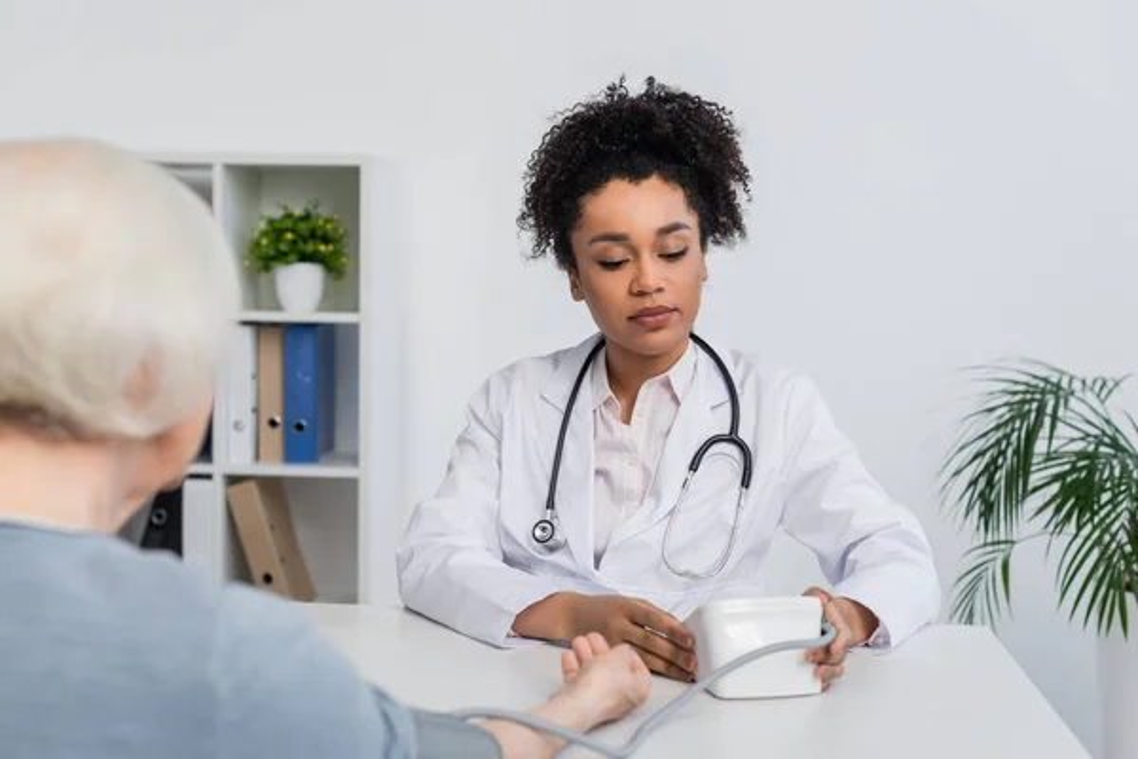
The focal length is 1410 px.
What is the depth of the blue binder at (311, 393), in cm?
323.4
